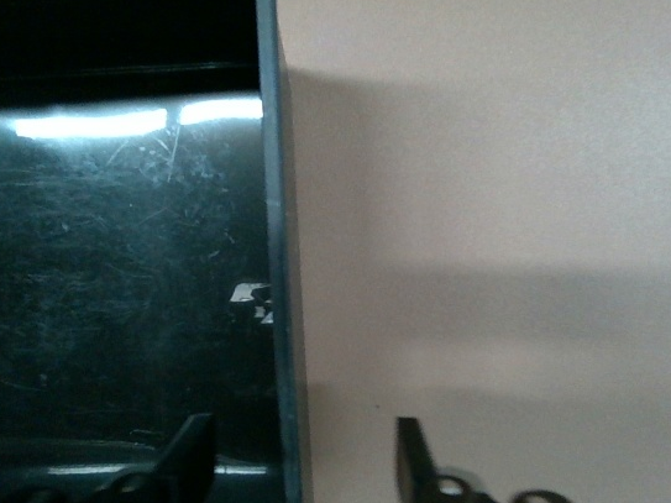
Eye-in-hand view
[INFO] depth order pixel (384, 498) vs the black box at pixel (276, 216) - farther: pixel (384, 498)
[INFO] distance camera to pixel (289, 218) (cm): 11.4
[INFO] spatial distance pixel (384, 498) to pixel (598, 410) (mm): 104
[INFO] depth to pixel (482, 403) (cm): 20.9
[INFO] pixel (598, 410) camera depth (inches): 8.2
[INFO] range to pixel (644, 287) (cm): 20.3
